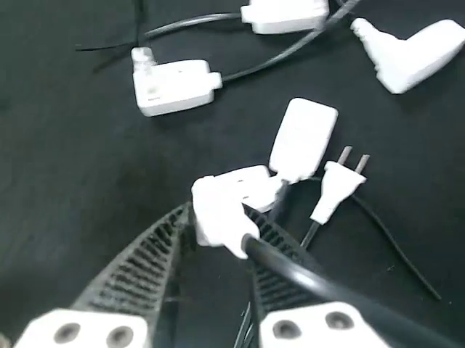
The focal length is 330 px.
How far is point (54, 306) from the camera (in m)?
0.21
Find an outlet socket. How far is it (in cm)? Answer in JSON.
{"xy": [304, 138], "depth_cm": 20.5}
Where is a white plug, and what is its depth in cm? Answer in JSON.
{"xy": [219, 206], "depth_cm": 12.3}
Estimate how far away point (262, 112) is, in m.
0.23
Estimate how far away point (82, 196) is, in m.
0.22
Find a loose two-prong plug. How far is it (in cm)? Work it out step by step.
Pixel: (338, 183)
Endpoints: (325, 173), (349, 195)
Size in the image = sqrt((349 - 325)**2 + (195 - 173)**2) = 33 px
Physical size ~ 2.0 cm
Distance from the camera = focal length * physical size / size in the image = 330 * 2.0 / 33 = 20.0 cm
